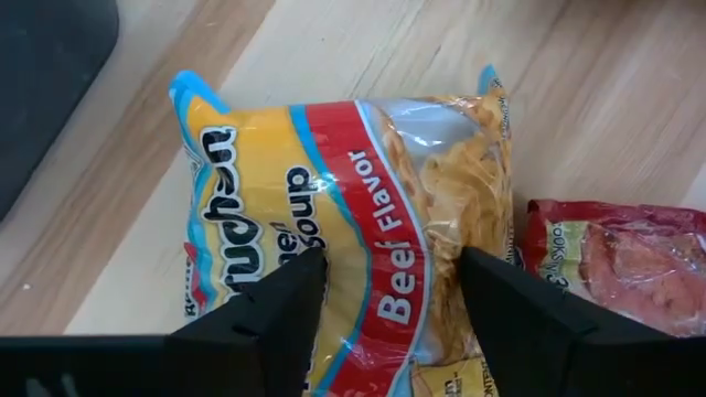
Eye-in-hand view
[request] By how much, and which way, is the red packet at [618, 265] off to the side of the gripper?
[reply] Just about 7 centimeters to the right.
